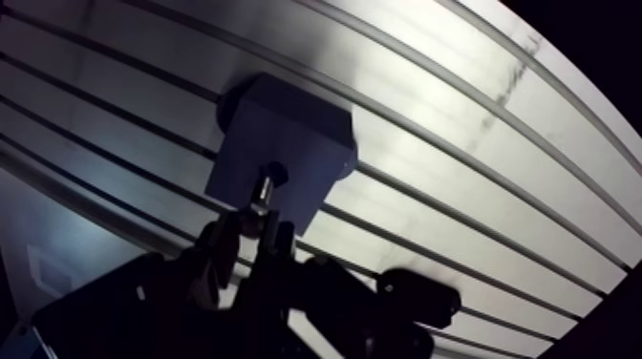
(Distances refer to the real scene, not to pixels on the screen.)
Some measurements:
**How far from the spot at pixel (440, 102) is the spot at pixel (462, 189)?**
8.3 centimeters.

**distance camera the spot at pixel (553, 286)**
36.0 centimeters.

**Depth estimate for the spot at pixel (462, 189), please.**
30.4 centimeters.

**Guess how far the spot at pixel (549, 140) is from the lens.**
27.2 centimeters.

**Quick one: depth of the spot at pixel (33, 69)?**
27.1 centimeters.

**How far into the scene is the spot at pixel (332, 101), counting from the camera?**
27.3 centimeters.

